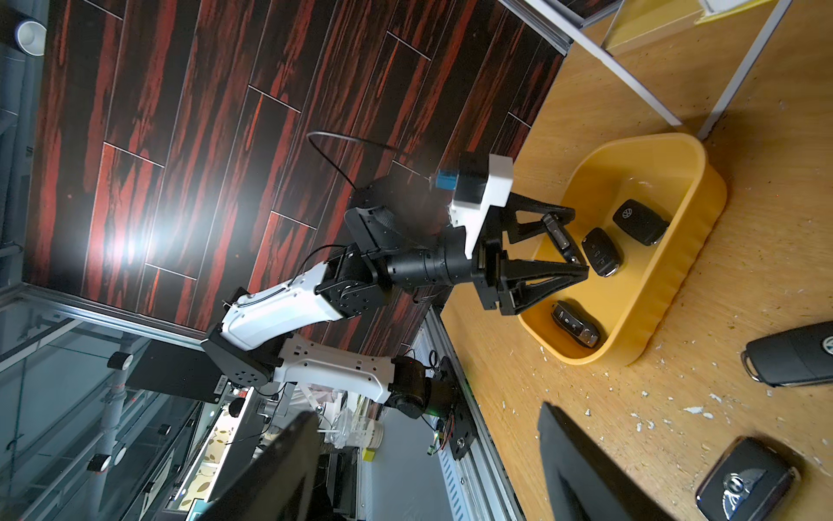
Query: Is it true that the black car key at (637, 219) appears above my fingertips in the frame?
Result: yes
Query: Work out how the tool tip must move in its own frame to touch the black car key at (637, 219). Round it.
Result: right 10 in; down 1 in; forward 10 in
